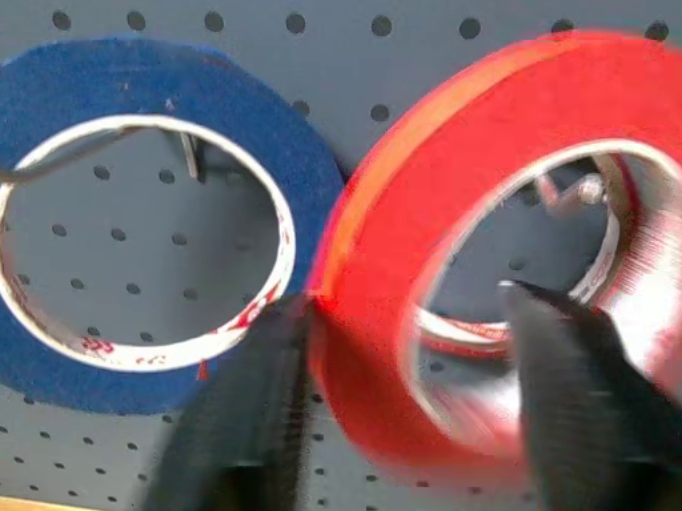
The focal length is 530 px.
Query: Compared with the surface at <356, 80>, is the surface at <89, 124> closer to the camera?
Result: yes
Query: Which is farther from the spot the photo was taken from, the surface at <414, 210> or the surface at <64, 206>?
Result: the surface at <64, 206>
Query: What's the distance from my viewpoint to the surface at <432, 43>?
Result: about 150 millimetres
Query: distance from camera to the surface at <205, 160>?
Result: about 176 millimetres
